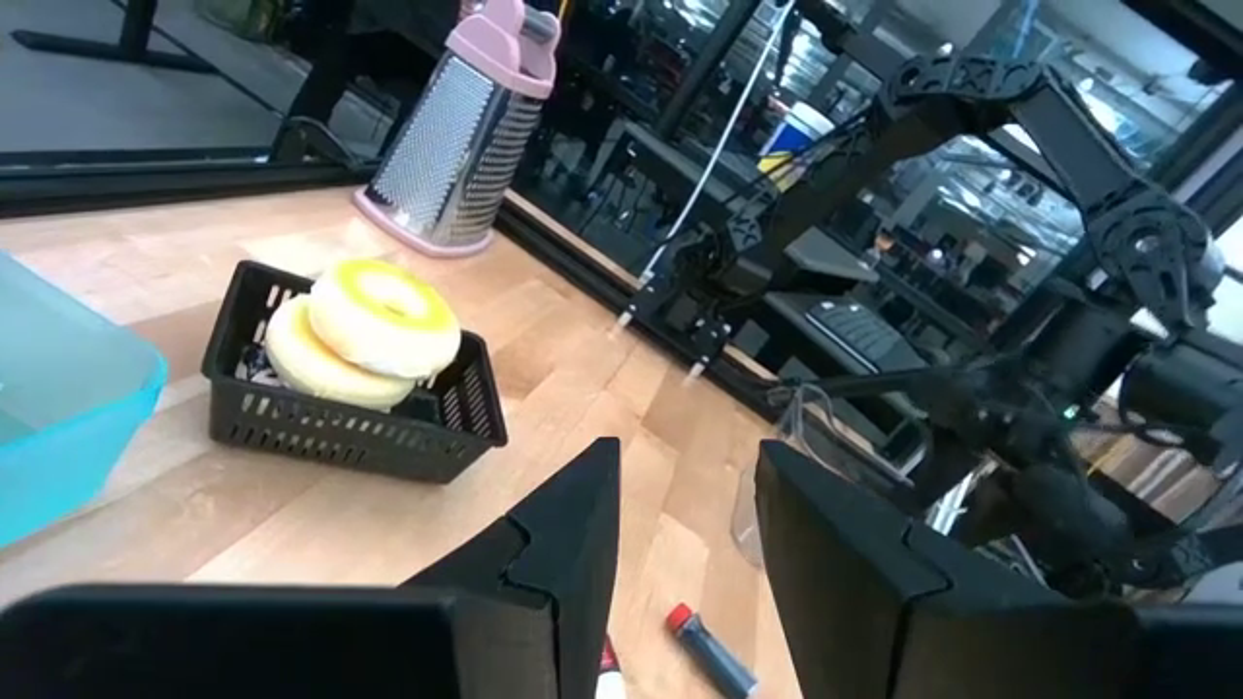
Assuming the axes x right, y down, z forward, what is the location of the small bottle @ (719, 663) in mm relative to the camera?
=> 57, 189, 385
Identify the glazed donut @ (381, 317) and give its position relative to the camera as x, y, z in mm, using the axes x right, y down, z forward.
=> -128, -20, 327
